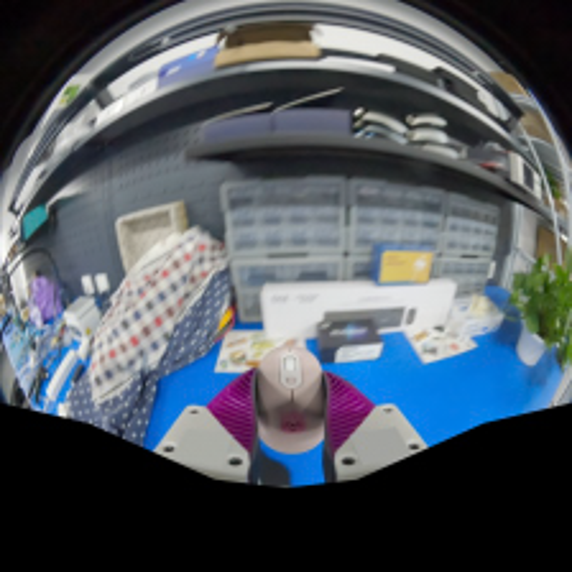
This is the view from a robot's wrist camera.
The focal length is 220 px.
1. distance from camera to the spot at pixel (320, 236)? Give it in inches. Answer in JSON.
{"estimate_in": 20.6}
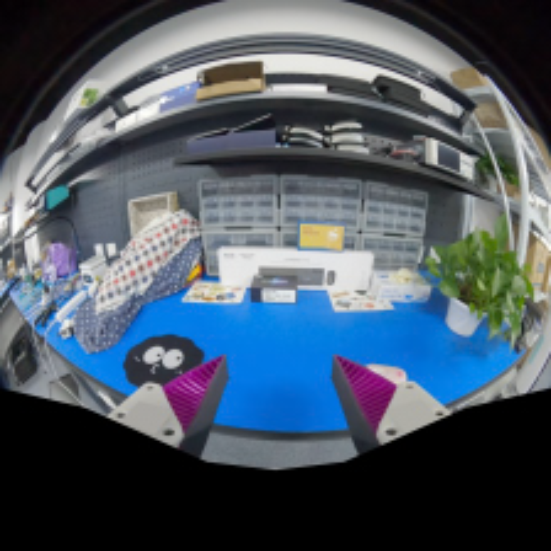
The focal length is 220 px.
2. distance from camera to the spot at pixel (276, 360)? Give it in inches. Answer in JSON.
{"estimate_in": 17.8}
